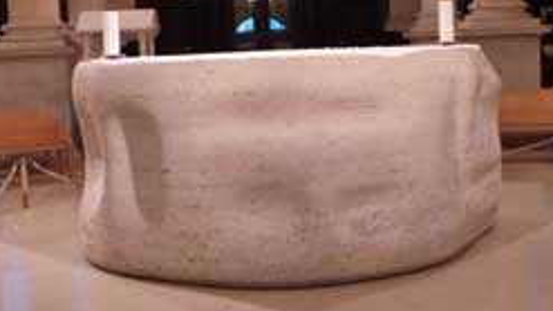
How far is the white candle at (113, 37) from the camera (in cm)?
584.0
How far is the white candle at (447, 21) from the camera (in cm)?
621.5
